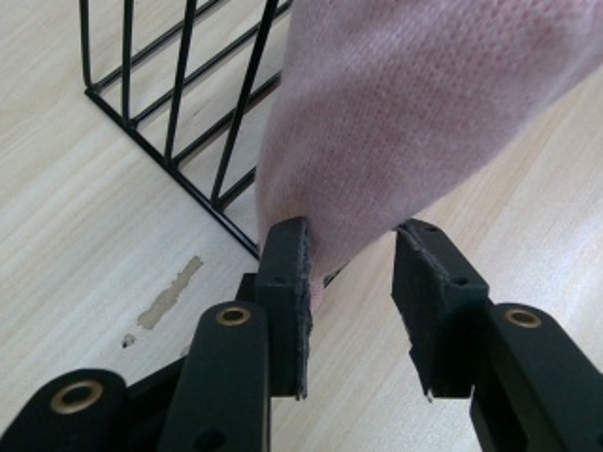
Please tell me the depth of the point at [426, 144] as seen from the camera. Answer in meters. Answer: That's 0.07 m.
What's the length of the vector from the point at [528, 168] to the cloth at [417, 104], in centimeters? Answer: Around 18 cm, point to point.
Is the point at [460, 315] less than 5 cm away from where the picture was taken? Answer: No.
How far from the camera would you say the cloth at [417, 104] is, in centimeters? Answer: Approximately 7 cm.
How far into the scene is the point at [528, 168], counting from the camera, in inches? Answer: It's roughly 8 in from the lens.
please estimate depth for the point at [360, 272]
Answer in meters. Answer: About 0.19 m.
